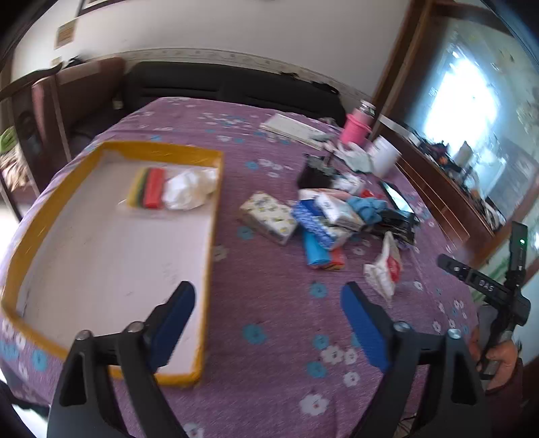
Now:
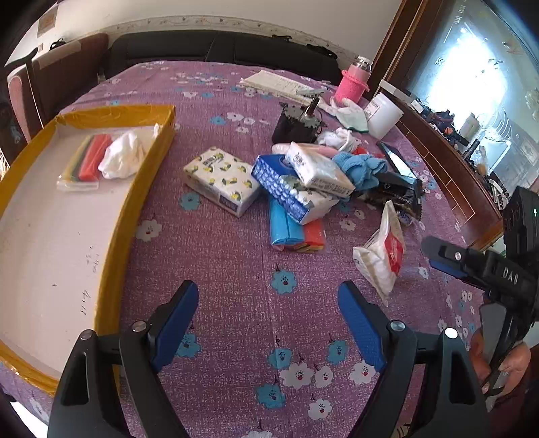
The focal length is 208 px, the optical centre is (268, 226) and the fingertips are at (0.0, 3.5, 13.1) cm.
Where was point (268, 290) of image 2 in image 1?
[309, 296]
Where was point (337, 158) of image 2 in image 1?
[351, 201]
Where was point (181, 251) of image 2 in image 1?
[245, 269]
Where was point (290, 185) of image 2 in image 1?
[322, 223]
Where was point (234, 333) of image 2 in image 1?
[288, 325]
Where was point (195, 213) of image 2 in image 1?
[251, 242]
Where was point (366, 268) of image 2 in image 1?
[374, 279]
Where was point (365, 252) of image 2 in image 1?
[373, 268]
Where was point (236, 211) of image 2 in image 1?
[282, 241]
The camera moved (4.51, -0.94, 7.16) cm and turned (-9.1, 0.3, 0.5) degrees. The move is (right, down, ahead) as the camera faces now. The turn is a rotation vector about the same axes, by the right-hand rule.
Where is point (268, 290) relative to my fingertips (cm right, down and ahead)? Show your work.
Same point in image 1: (309, 296)
Lens distortion: small
With the camera's turn undone = (309, 296) rotated by (9.1, -0.3, -0.5) degrees = (307, 260)
Disparity in x = 307 − 268 = 39 px
Pixels from centre = 307 − 268 = 39 px
Depth = (focal length × move right − pixels from centre × move ahead) ÷ disparity = (208 × 4.51 − 39 × 7.16) ÷ 39 = (938.08 − 279.24) ÷ 39 = 658.84 ÷ 39 = 16.9 cm
Right of the camera = (x − centre x) × depth ÷ focal length = (268 − 268) × 16.9 ÷ 208 = 0.0 cm
Down from the camera = (y − centre y) × depth ÷ focal length = (290 − 226) × 16.9 ÷ 208 = 5.2 cm
From the fingertips = (right, down, depth) − fingertips = (0.0, 5.2, 16.9) − (0.0, 3.5, 13.1) = (0.0, 1.7, 3.8) cm
If I closed now, would that point be between the fingertips? no
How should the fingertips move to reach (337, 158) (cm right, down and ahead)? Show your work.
Same point in image 1: (351, 201)
Lens distortion: too large to triangulate
Depth ≈ 21.4 cm
Right of the camera ≈ 7.7 cm
Down from the camera ≈ -7.6 cm
From the fingertips = (right, down, depth) − fingertips = (7.7, -7.6, 21.4) − (0.0, 3.5, 13.1) = (7.7, -11.1, 8.3) cm
If I closed now, would that point be between the fingertips? no
